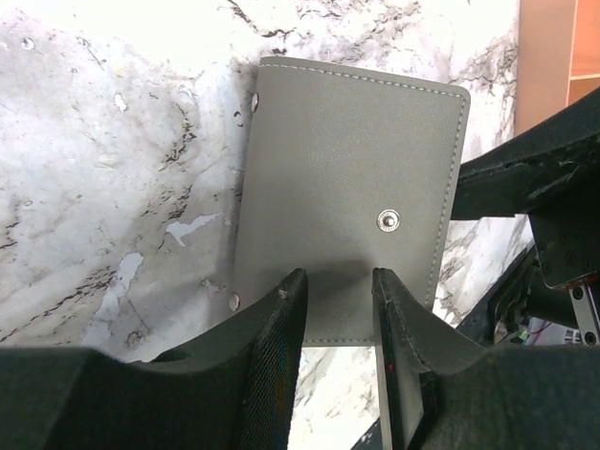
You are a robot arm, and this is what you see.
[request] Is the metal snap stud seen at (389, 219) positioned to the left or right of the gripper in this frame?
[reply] Right
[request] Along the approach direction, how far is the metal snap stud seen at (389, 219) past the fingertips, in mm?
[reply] 21 mm
